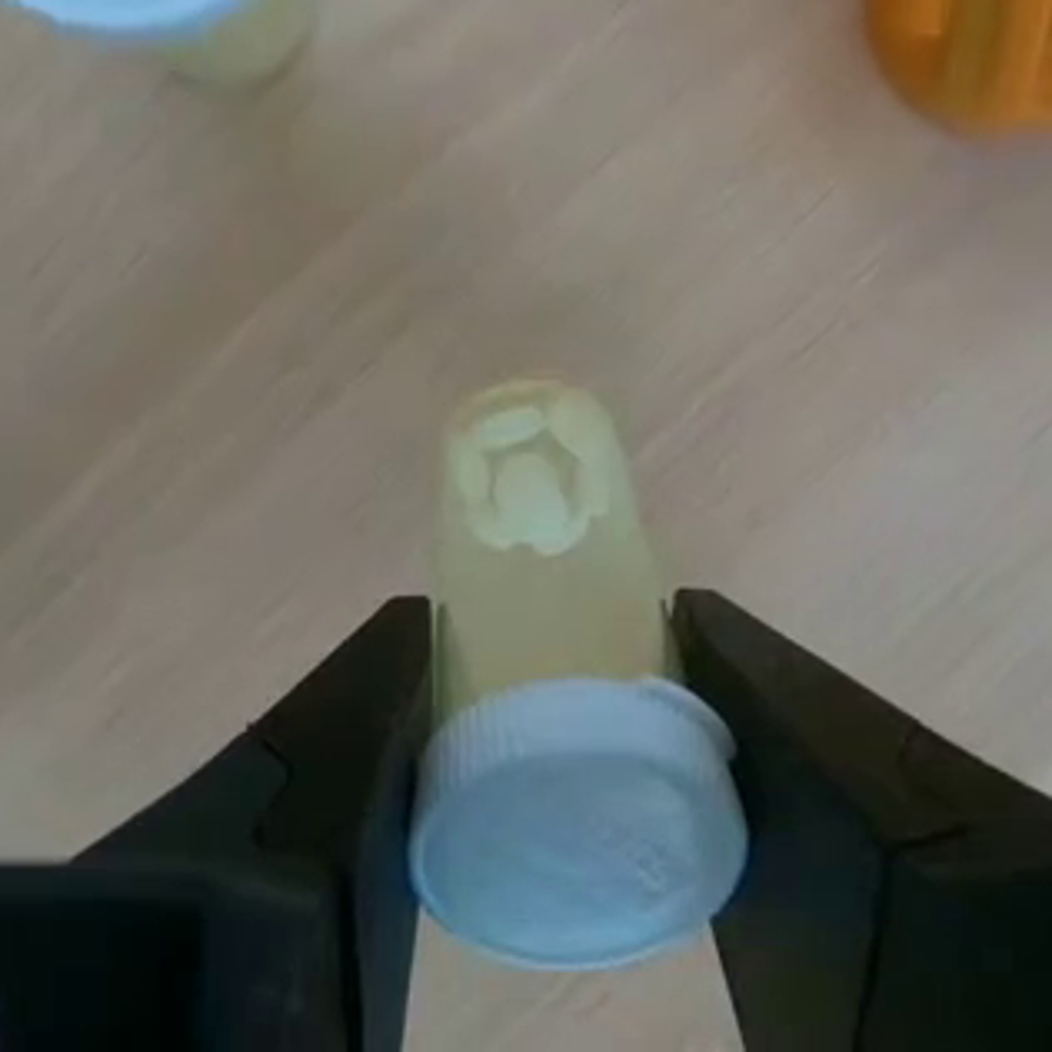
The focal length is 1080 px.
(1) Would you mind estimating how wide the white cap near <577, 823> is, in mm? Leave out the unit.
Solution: 24
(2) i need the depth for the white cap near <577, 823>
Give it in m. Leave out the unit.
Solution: 0.079
